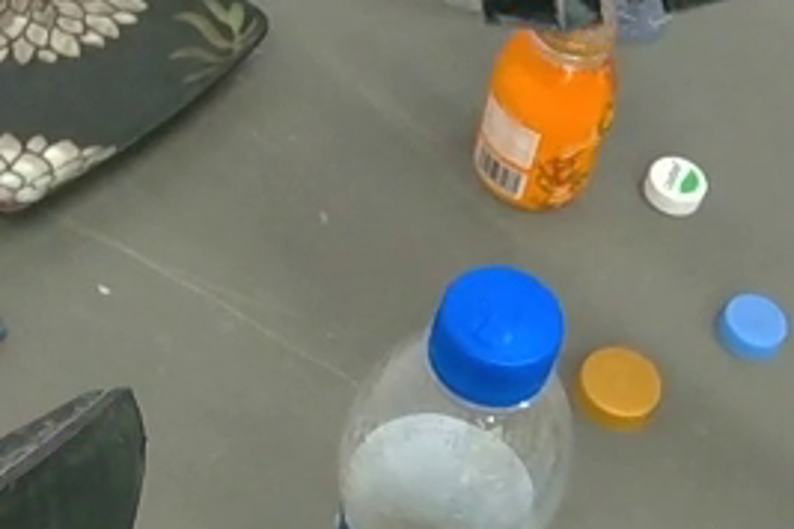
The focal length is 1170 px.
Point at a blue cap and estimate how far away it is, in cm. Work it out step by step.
Pixel: (495, 340)
Edge pixels: (474, 403), (518, 271)
Apparent size = √((518 − 474)² + (403 − 271)²) = 139 px
Actual size ≈ 3.3 cm
Distance = focal length × actual size ÷ apparent size = 1170 × 3.3 ÷ 139 = 27.8 cm
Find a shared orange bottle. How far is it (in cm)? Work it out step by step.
Pixel: (554, 78)
Edge pixels: (489, 99), (608, 127)
Apparent size = √((608 − 489)² + (127 − 99)²) = 122 px
Actual size ≈ 6.0 cm
Distance = focal length × actual size ÷ apparent size = 1170 × 6.0 ÷ 122 = 57.5 cm
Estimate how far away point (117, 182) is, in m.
0.573
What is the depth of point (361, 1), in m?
0.688
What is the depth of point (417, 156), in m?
0.620
